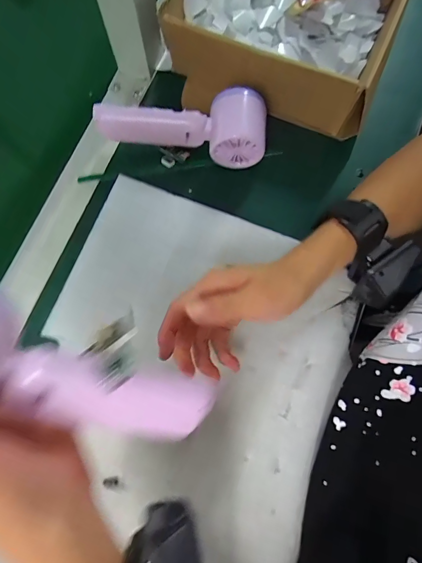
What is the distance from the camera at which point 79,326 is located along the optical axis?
327mm

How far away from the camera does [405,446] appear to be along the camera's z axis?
0.238m

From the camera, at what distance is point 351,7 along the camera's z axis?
392 mm

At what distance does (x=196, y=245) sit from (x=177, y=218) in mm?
33

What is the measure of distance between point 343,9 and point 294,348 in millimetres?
378

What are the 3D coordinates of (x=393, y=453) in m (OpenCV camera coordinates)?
(0.128, 0.120, 0.243)

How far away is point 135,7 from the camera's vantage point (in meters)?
0.320

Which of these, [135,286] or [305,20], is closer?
[135,286]

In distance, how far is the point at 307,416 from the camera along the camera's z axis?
0.308 m

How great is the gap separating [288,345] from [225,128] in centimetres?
21.6

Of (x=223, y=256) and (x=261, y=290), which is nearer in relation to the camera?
(x=261, y=290)

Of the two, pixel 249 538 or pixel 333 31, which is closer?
pixel 249 538

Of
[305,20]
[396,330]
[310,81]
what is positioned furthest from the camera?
[305,20]

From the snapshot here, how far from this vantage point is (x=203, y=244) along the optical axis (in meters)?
0.350

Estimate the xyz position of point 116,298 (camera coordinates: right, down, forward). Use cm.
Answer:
(-9.1, 1.7, 33.4)

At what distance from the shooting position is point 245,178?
1.217 feet

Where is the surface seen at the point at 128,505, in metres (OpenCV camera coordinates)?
(-0.070, 0.189, 0.294)

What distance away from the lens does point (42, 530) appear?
0.158m

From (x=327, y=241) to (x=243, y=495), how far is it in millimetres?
227

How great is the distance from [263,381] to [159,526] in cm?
15.3

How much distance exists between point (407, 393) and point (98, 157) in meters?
0.355

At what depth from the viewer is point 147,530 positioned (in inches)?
7.69

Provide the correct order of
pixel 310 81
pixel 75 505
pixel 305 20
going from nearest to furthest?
pixel 75 505
pixel 310 81
pixel 305 20
